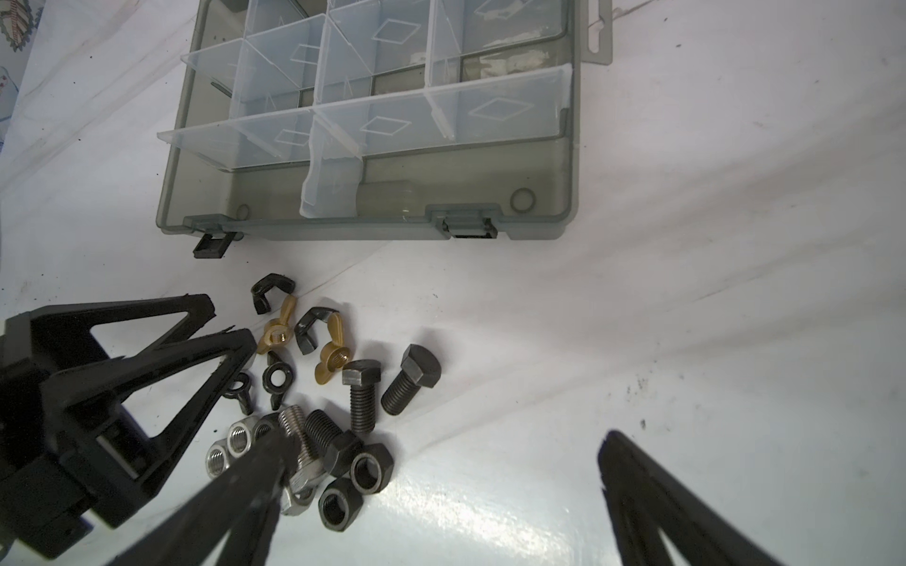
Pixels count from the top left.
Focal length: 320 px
where is the black nut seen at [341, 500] relative to the camera? answer as x, y, z in m, using x right, y up, z backward. (-0.063, -0.137, -0.199)
